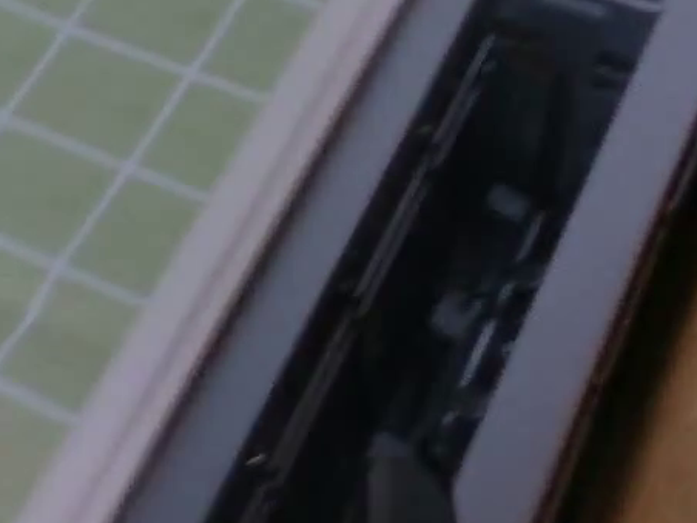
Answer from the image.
Prompt: If you measured straight from pixel (262,442) to pixel (586,448) with a ruler, what would you get? No need to be exact. Tell me briefly.
Response: The Euclidean distance from pixel (262,442) to pixel (586,448) measures 5 cm.

Prompt: From where this photo was taken, how far away is pixel (330,14)? No need to be exact. Tell me briefly.
Response: Pixel (330,14) appears at a camera distance of 25 cm.

Prompt: How much greater is the camera distance to pixel (71,2) than to pixel (568,40)? No need to be exact. Tell me briefly.
Response: Seen from the camera, pixel (71,2) lies further off than pixel (568,40) by about 21 cm.

Prompt: camera to pixel (262,442) distance pls
No need to be exact. Tell me briefly.
Response: Pixel (262,442) lies at roughly 22 cm from the camera.

Prompt: I'm trying to figure out how much farther back pixel (68,39) is than pixel (586,448). Any idea? No need to be exact. Tell me briefly.
Response: With pixel (586,448) set to zero depth, pixel (68,39) sits at 24 cm.

Prompt: camera to pixel (361,286) distance pls
No need to be exact. Tell me briefly.
Response: The depth of pixel (361,286) is 23 cm.

Prompt: Length of the straight line joining pixel (568,40) and pixel (68,39)? No need to be exact. Tell me briefly.
Response: Pixel (568,40) and pixel (68,39) sit about 25 cm from each other.

